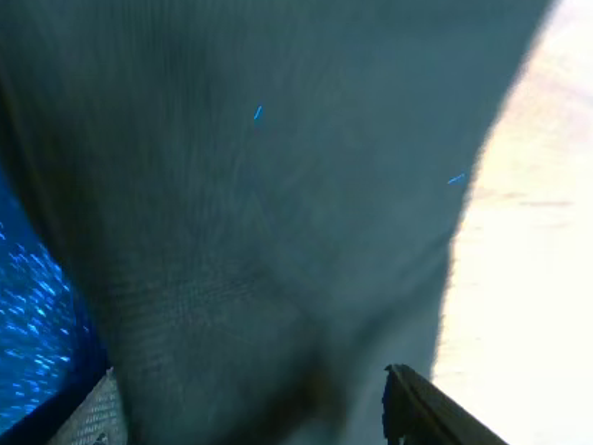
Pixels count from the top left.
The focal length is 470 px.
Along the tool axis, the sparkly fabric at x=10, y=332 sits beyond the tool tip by 6.8 cm.
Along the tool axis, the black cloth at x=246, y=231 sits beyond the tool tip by 13.1 cm.
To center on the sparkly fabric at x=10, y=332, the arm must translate left.
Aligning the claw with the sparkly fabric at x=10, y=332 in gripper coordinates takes 9.3 cm left and 4.4 cm down.
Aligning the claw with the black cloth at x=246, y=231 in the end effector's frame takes 0.5 cm left and 3.4 cm down.
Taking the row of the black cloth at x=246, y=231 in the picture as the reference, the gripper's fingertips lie below it.
